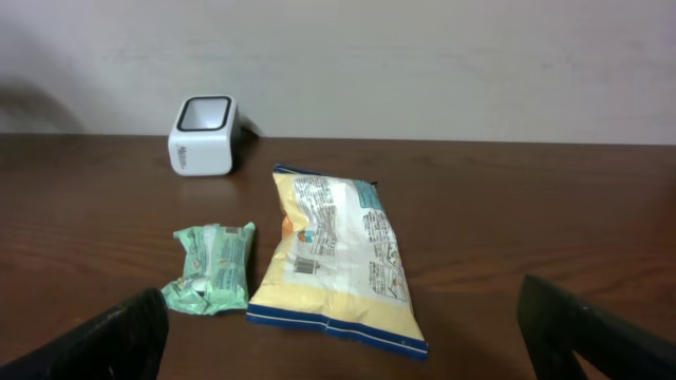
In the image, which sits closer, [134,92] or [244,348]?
[244,348]

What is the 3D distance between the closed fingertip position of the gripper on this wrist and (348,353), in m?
0.19

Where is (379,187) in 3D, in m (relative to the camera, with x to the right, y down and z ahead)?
(0.061, -0.002, 0.465)

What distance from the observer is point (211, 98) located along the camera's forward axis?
53.4cm

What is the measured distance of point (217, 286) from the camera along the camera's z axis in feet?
0.91

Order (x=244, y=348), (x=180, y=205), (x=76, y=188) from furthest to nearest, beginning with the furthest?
1. (x=76, y=188)
2. (x=180, y=205)
3. (x=244, y=348)

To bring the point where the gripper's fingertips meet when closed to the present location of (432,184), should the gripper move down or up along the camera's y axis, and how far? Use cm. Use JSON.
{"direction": "up", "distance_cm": 4.1}

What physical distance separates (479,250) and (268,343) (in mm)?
227

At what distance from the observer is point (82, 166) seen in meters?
0.54

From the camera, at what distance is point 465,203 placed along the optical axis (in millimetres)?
431

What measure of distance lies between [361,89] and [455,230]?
0.970ft

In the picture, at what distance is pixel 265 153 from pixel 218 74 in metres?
0.16

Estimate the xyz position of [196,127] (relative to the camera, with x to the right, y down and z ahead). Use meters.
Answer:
(-0.199, -0.089, 0.493)

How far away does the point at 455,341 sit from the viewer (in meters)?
0.27

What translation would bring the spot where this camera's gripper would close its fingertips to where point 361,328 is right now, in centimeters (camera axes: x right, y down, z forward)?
(1.9, 6.4, 14.6)

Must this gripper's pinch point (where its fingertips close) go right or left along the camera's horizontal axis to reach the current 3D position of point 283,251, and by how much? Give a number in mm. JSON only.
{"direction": "left", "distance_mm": 42}

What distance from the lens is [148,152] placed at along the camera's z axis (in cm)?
57.6

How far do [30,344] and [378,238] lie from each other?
29.4 centimetres

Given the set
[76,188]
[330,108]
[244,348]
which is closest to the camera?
[244,348]

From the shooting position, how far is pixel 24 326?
0.28m

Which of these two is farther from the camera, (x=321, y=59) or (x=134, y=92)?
(x=134, y=92)

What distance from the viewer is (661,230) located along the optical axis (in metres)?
0.38

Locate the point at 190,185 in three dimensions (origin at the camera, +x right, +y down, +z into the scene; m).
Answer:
(-0.202, -0.005, 0.480)

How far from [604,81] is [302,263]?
56.4cm

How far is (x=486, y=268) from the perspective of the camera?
33.3 cm

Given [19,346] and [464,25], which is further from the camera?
[464,25]

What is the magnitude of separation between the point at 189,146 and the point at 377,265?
33.3cm
